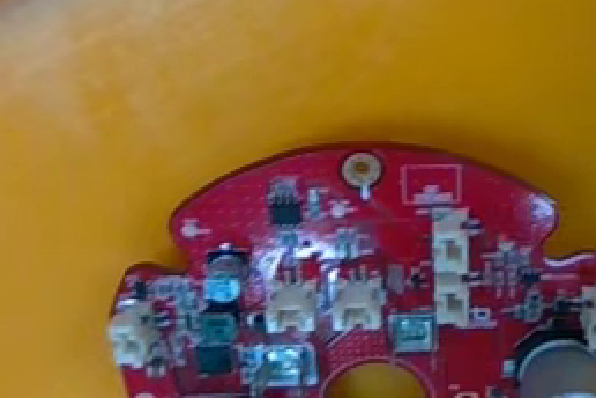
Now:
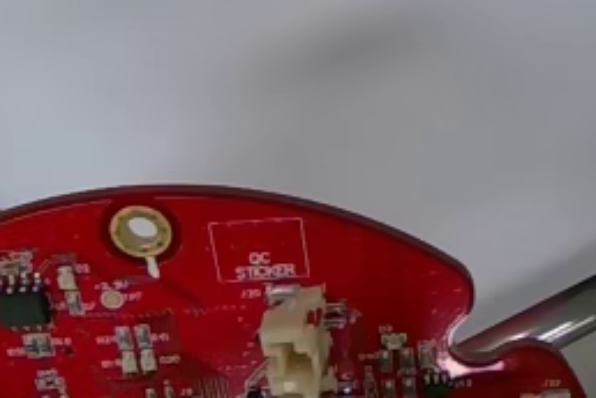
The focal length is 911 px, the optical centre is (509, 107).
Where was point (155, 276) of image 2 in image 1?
moved
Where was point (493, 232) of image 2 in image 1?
out of view
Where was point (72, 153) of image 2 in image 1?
out of view
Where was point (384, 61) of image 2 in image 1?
out of view
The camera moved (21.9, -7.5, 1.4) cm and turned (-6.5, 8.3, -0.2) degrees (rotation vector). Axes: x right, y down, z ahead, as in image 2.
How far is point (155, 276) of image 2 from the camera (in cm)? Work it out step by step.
Same point in image 1: it moved, so can't triangulate
Estimated depth ≈ 10.4 cm
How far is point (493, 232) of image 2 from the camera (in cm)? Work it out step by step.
Same point in image 1: out of view, so can't triangulate
Estimated depth ≈ 19.1 cm
